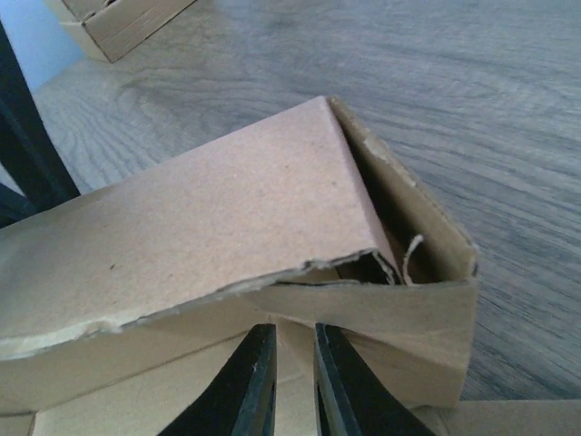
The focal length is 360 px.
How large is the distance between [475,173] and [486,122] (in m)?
0.037

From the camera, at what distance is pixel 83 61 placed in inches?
20.44

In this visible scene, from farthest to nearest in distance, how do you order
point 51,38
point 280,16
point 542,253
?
point 51,38, point 280,16, point 542,253

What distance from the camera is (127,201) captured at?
8.5cm

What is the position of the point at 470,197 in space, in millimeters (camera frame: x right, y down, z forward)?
(83, -9, 161)

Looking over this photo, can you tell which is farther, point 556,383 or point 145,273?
point 556,383

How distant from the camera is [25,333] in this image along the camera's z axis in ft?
0.204

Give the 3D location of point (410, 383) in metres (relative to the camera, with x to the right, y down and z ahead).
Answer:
(0.034, 0.046, 0.098)

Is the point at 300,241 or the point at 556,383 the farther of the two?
the point at 556,383

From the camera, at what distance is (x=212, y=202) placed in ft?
0.229

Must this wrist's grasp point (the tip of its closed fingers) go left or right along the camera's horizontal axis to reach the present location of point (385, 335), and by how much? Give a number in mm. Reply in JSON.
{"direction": "right", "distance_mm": 20}

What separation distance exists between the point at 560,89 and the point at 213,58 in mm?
295

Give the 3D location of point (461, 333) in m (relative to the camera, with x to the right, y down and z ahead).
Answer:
(0.036, 0.024, 0.073)

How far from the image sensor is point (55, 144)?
0.365 meters

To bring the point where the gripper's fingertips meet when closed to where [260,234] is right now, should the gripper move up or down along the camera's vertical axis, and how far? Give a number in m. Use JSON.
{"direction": "up", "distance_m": 0.032}

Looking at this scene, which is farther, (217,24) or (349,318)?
(217,24)

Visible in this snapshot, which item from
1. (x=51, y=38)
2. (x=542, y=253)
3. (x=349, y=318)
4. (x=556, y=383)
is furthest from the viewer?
(x=51, y=38)

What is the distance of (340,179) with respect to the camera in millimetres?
61

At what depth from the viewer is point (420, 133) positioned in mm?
196

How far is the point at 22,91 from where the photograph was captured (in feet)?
0.292

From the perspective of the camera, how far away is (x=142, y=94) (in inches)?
14.38

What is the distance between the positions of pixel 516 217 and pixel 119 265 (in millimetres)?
152

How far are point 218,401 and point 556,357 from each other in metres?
0.116

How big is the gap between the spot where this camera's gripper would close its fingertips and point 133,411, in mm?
100

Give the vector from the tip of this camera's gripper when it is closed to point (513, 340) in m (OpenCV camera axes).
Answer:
(0.076, 0.008, 0.027)

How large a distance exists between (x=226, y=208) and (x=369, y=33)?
27.3 centimetres

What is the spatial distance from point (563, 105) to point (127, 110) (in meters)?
0.352
